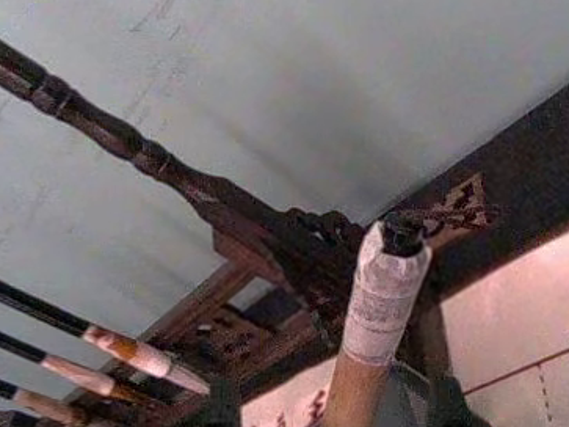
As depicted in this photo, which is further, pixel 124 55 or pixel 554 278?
pixel 124 55

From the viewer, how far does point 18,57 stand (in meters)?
0.21

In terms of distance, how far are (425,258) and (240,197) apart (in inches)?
4.91

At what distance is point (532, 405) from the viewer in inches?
9.28

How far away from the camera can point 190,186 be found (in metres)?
0.23

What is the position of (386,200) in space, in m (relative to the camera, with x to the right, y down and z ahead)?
(0.066, -0.009, 0.395)

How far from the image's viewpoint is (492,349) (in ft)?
0.87

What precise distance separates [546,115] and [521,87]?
0.02 meters

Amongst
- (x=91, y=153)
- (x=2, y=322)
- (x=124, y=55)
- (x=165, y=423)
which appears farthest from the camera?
(x=2, y=322)

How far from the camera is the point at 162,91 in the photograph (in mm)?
349

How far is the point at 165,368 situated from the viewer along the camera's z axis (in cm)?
30.2

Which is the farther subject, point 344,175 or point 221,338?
point 344,175

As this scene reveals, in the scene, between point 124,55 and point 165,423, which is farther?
point 165,423

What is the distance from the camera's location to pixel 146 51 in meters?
0.33

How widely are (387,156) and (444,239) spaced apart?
0.226 feet

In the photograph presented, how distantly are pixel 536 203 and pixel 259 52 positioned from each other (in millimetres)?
159

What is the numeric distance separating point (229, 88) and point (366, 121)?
0.08 m

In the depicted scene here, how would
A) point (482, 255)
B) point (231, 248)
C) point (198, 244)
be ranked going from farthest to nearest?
point (198, 244)
point (482, 255)
point (231, 248)

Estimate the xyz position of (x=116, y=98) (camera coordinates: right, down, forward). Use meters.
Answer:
(-0.096, -0.066, 0.356)

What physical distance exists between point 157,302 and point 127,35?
0.24m

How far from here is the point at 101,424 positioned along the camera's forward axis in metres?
0.35

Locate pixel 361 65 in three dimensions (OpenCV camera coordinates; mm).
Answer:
(41, -79, 325)

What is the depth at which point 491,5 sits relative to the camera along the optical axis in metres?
0.29
